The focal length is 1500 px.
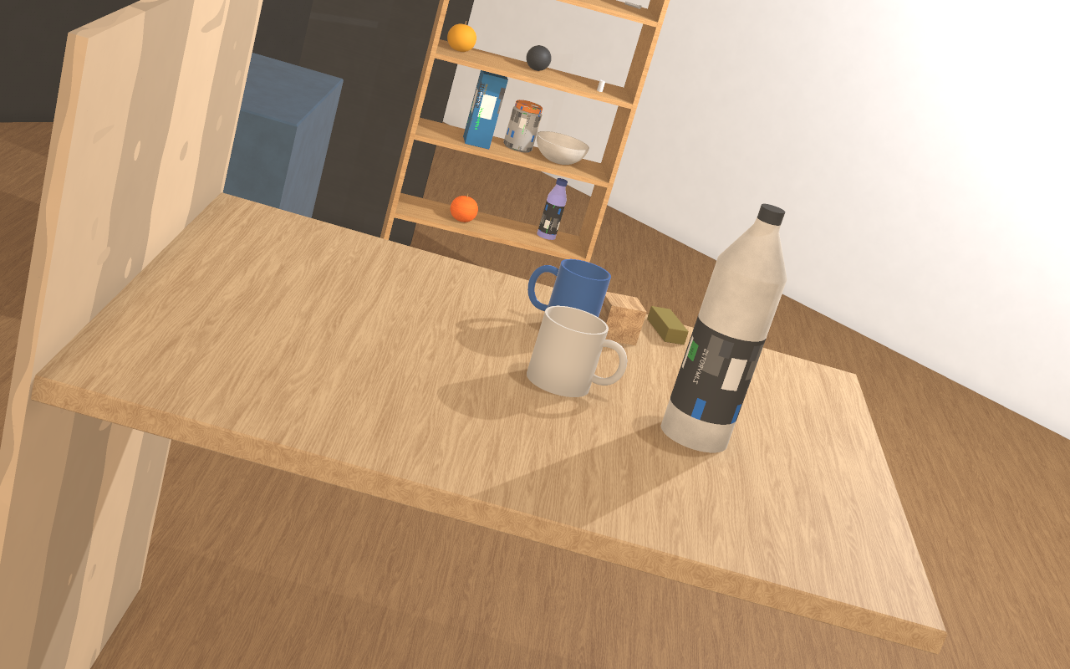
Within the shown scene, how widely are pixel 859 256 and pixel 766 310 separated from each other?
320.2cm

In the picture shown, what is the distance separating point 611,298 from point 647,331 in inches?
4.18

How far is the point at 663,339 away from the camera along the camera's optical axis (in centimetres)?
219.9

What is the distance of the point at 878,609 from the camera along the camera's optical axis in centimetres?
161.1

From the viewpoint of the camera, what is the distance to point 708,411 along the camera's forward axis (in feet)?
6.059

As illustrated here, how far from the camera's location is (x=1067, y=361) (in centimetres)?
450.9

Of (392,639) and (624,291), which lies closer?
(392,639)

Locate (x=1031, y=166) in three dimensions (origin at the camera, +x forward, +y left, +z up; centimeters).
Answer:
(451.2, -149.1, 50.4)

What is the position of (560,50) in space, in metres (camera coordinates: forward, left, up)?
(5.579, -0.095, 1.054)

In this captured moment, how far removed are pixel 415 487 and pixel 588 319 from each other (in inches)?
17.71

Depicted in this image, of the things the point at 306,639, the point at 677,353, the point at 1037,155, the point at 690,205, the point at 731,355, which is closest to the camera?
the point at 731,355

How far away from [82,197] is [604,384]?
69.9 centimetres

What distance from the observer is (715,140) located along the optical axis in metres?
5.200

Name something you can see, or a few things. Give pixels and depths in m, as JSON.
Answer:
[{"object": "block", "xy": [623, 318], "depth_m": 2.125}]

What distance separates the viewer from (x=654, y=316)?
223.9 cm

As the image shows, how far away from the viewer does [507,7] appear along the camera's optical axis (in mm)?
5714

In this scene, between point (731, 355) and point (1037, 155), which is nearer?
point (731, 355)

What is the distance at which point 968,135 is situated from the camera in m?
4.624
